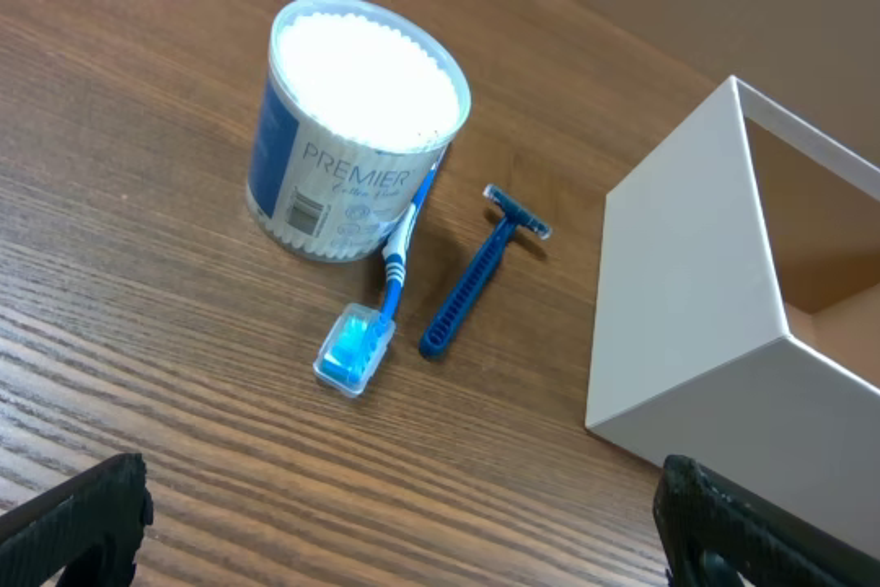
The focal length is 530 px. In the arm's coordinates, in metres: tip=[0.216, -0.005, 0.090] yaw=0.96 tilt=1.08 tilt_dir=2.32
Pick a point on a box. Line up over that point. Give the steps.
Box: pixel (756, 377)
Where the gripper would land: (284, 555)
Error right in the image ≈ 0.146 m
Error up in the image ≈ 0.056 m
Image right, in the arm's axes = (cos(yaw), sin(yaw)) = (cos(0.96), sin(0.96)) = (0.574, 0.819)
Image up, in the arm's axes = (-sin(yaw), cos(yaw)) = (-0.819, 0.574)
Move = error right × image right + error up × image up = 0.146 × (0.574, 0.819) + 0.056 × (-0.819, 0.574) = (0.038, 0.152) m
Target = tip + move = (0.216, -0.005) + (0.038, 0.152) = (0.254, 0.147) m
Length of the move = √(0.038² + 0.152²) = 0.157 m
Lined up before moving (within 0.02 m)? 0.157 ≥ 0.02, so no
